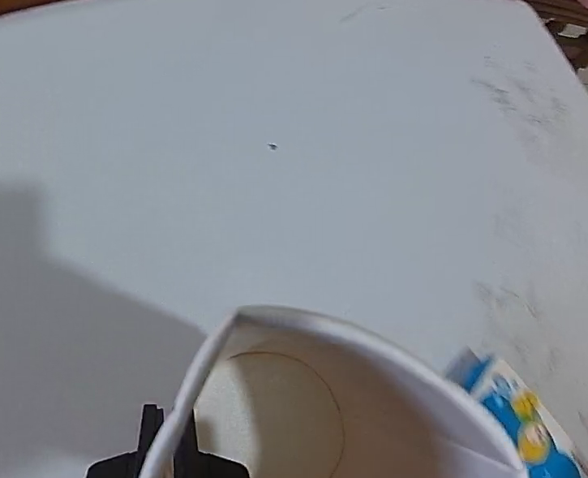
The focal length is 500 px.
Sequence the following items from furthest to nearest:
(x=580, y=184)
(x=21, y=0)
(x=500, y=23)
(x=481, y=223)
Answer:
(x=21, y=0)
(x=500, y=23)
(x=580, y=184)
(x=481, y=223)

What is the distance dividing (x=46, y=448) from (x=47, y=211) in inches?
4.17

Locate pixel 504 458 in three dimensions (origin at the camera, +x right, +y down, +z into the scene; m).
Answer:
(0.051, 0.047, 0.100)

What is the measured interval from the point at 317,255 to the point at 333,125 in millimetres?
76

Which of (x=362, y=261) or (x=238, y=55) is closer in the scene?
(x=362, y=261)

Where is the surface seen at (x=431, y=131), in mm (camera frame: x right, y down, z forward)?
(82, -62, 279)

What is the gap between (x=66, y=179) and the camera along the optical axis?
0.21 m

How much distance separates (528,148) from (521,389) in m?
0.16

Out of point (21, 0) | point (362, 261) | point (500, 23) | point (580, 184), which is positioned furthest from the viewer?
point (21, 0)

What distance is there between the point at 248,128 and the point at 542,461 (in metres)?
0.21

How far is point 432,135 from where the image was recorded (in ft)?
0.91

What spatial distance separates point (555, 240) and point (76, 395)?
27.5cm

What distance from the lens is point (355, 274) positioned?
231 millimetres

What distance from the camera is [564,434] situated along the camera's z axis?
204 mm

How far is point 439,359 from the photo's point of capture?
22.7 cm

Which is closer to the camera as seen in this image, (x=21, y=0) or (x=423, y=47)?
(x=423, y=47)

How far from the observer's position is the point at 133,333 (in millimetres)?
195

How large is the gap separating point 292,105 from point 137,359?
0.15 m

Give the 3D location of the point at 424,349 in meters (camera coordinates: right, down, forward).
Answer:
(0.063, 0.049, 0.226)

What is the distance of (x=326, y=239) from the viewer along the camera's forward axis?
23.4cm

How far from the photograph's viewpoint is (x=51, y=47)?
0.24 meters

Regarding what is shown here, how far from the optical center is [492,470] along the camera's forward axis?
10.1 centimetres
